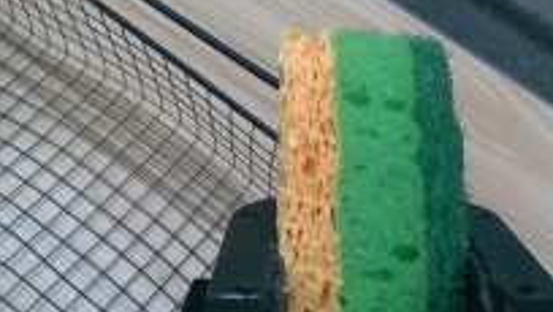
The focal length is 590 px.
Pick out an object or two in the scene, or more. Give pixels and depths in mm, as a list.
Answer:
- basket (74,193): 314 mm
- sponge (375,278): 78 mm

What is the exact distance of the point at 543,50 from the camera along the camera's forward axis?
3.894 ft

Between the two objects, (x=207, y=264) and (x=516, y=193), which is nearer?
(x=207, y=264)

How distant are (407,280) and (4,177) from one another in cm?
28.4

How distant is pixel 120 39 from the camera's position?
36.4 centimetres

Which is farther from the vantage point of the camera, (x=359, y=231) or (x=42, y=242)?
(x=42, y=242)

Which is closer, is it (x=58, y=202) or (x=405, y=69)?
(x=405, y=69)

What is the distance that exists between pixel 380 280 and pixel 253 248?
0.02m

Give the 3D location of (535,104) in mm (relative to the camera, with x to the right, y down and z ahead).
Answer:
(173, -34, 387)

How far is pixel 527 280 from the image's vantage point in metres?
0.08

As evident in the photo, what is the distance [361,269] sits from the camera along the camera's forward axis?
0.08 metres

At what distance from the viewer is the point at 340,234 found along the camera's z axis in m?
0.08

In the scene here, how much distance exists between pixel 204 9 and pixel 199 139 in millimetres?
94

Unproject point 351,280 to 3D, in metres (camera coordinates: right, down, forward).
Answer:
(0.010, 0.017, 0.079)

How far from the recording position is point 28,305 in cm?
28.2

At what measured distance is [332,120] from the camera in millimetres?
87

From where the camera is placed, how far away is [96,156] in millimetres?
326
